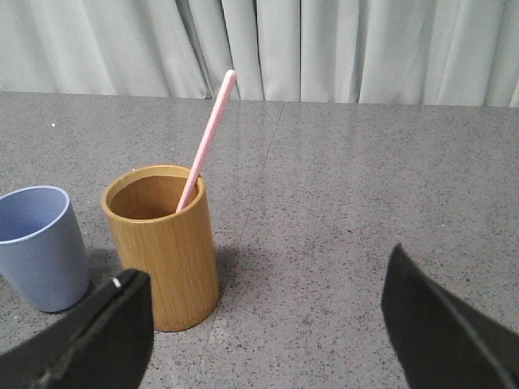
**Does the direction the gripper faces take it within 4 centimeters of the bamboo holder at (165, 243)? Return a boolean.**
False

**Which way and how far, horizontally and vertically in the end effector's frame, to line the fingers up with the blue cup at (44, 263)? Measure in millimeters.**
Left 186 millimeters / down 113 millimeters.

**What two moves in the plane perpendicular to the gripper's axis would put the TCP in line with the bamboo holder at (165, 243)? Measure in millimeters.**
Left 75 millimeters / down 78 millimeters.

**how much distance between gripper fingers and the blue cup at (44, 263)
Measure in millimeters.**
Approx. 295 millimeters.

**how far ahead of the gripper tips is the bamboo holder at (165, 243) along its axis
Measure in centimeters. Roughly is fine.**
Approx. 17 centimeters.

